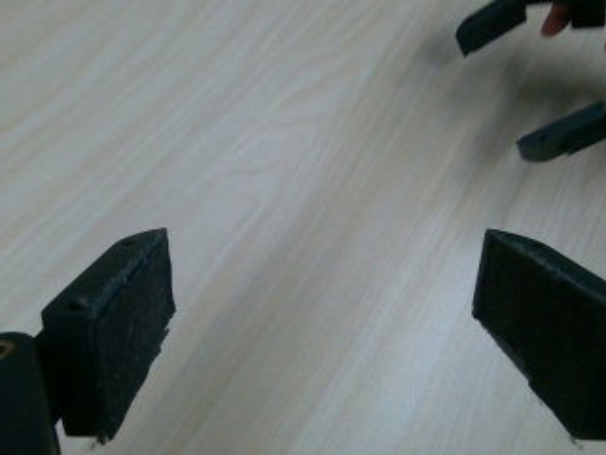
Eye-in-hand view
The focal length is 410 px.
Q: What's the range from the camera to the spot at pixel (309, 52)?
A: 0.276m
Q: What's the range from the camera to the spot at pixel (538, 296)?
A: 0.079m
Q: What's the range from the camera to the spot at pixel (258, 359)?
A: 0.194m
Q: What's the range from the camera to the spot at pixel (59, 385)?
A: 0.065m
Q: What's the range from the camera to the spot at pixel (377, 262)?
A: 0.223m
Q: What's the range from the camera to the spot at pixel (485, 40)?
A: 0.260m
